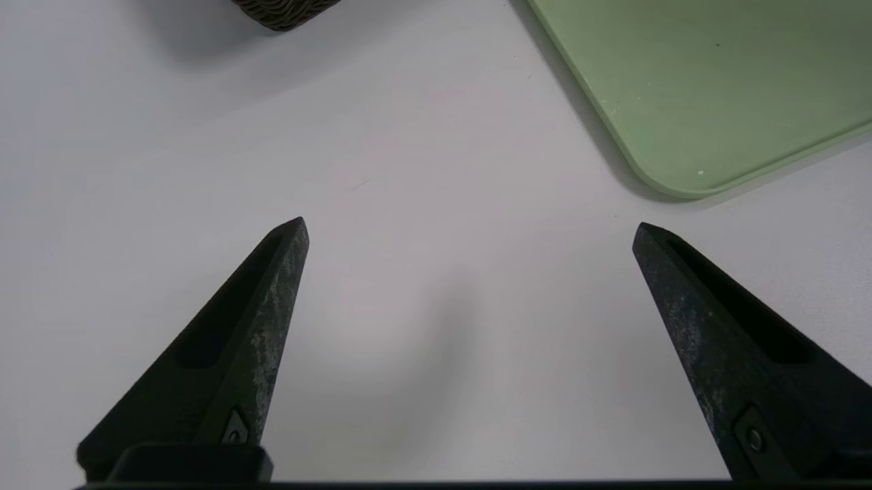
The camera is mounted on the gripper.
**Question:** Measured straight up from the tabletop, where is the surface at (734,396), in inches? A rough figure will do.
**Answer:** Approx. 6 in.

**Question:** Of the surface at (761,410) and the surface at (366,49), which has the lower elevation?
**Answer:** The surface at (366,49).

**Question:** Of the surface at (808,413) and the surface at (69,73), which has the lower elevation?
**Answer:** The surface at (69,73).

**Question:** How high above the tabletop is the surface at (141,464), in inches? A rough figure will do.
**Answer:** Approx. 7 in.

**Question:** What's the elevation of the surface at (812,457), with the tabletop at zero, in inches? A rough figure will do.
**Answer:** Approx. 6 in.

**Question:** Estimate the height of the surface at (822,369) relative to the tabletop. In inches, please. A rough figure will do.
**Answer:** Approx. 6 in.

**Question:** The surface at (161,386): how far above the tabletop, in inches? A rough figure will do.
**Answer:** Approx. 7 in.

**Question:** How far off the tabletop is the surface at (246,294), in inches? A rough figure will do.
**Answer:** Approx. 6 in.

